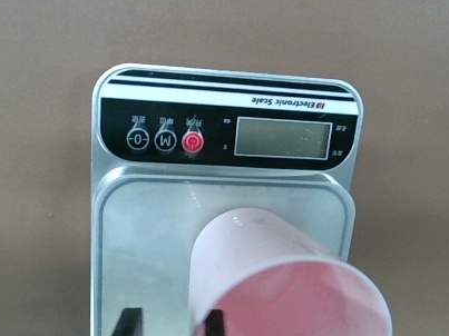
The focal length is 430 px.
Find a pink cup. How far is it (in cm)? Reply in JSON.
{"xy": [301, 309], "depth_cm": 22.5}
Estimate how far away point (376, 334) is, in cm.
17.7
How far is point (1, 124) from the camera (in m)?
0.235
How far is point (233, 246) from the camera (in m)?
0.189
